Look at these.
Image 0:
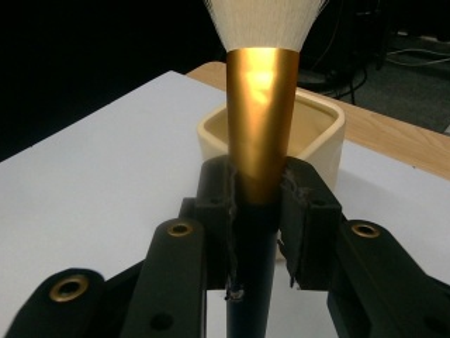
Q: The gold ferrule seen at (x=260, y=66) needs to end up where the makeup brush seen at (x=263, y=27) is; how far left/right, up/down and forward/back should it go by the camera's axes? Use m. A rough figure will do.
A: 0.00 m to the right, 0.01 m up, 0.00 m back.
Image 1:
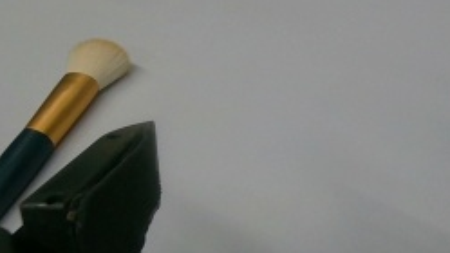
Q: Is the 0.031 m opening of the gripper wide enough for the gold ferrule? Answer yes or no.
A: Yes.
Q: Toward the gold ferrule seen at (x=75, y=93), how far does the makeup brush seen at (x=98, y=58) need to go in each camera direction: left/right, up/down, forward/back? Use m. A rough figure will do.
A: 0.01 m to the left, 0.02 m down, 0.02 m back.
